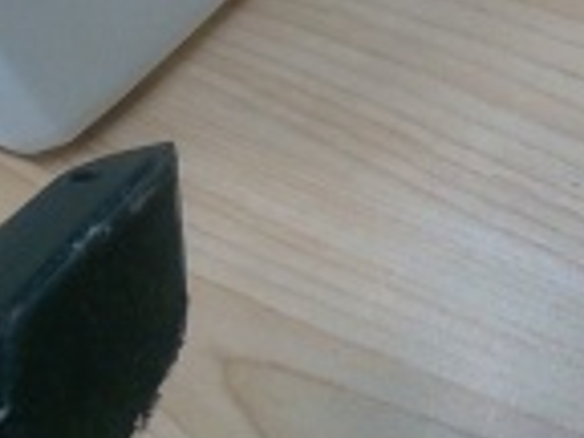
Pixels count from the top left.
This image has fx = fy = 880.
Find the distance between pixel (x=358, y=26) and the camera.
About 0.204 metres.
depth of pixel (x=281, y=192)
About 0.178 metres.
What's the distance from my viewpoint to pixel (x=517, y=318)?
About 0.142 metres.
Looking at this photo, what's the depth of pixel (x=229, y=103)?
About 0.201 metres.
